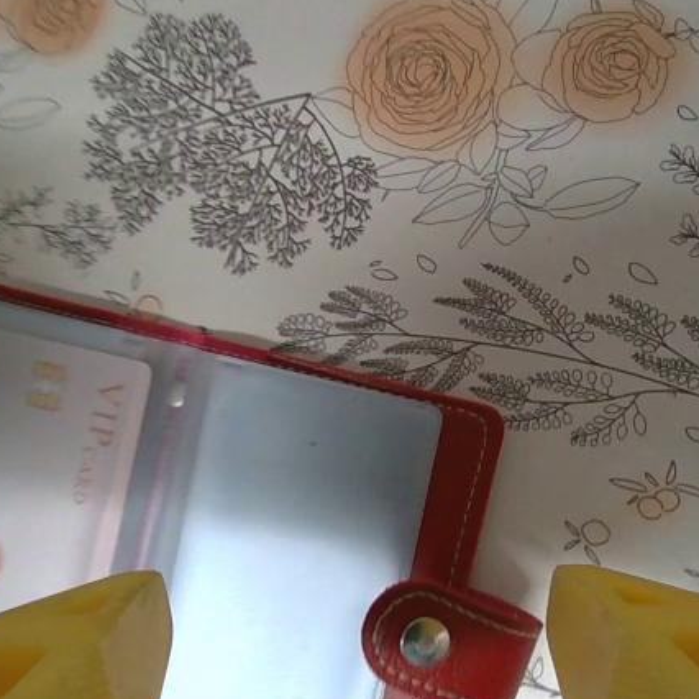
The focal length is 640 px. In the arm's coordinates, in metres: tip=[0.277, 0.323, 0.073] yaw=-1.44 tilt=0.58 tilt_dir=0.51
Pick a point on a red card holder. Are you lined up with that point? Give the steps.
Red card holder: pixel (447, 645)
Going straight down, the gripper lands at: (414, 530)
Offset right in the picture ≈ 0.009 m
Offset up in the picture ≈ -0.017 m
Picture right, in the arm's axes = (cos(yaw), sin(yaw)) = (cos(-1.44), sin(-1.44)) = (0.130, -0.991)
Picture up, in the arm's axes = (-sin(yaw), cos(yaw)) = (0.991, 0.130)
Move = offset right × picture right + offset up × picture up = 0.009 × (0.130, -0.991) + (-0.017) × (0.991, 0.130) = (-0.016, -0.011) m
Goal = tip + move = (0.277, 0.323) + (-0.016, -0.011) = (0.261, 0.312) m
Length of the move = √((-0.016)² + (-0.011)²) = 0.019 m
Lined up (within 0.02 m)? 0.019 < 0.02, so yes
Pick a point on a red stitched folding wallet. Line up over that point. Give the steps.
Red stitched folding wallet: pixel (77, 443)
Going straight down, the gripper lands at: (414, 530)
Offset right in the picture ≈ -0.088 m
Offset up in the picture ≈ 0.021 m
Picture right, in the arm's axes = (cos(yaw), sin(yaw)) = (cos(-1.44), sin(-1.44)) = (0.130, -0.991)
Picture up, in the arm's axes = (-sin(yaw), cos(yaw)) = (0.991, 0.130)
Move = offset right × picture right + offset up × picture up = -0.088 × (0.130, -0.991) + 0.021 × (0.991, 0.130) = (0.009, 0.090) m
Goal = tip + move = (0.277, 0.323) + (0.009, 0.090) = (0.286, 0.413) m
Length of the move = √(0.009² + 0.090²) = 0.090 m
Lined up before moving (within 0.02 m)? 0.090 ≥ 0.02, so no
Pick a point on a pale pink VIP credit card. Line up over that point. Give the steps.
Pale pink VIP credit card: pixel (15, 514)
Going straight down, the gripper lands at: (414, 530)
Offset right in the picture ≈ -0.107 m
Offset up in the picture ≈ 0.002 m
Picture right, in the arm's axes = (cos(yaw), sin(yaw)) = (cos(-1.44), sin(-1.44)) = (0.130, -0.991)
Picture up, in the arm's axes = (-sin(yaw), cos(yaw)) = (0.991, 0.130)
Move = offset right × picture right + offset up × picture up = -0.107 × (0.130, -0.991) + 0.002 × (0.991, 0.130) = (-0.012, 0.106) m
Goal = tip + move = (0.277, 0.323) + (-0.012, 0.106) = (0.265, 0.429) m
Length of the move = √((-0.012)² + 0.106²) = 0.107 m
Lined up before moving (within 0.02 m)? 0.107 ≥ 0.02, so no
